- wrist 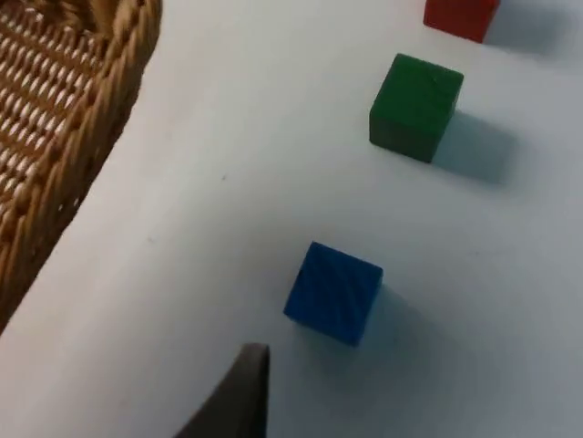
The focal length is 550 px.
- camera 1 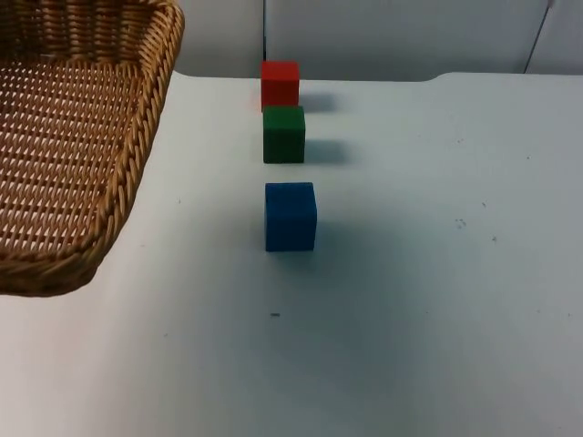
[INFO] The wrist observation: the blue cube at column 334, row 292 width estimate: 2.0 inches
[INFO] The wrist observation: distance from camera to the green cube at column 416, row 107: 15.3 inches
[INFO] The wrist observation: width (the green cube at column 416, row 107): 2.1 inches
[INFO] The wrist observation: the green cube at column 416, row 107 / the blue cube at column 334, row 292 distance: 5.7 inches
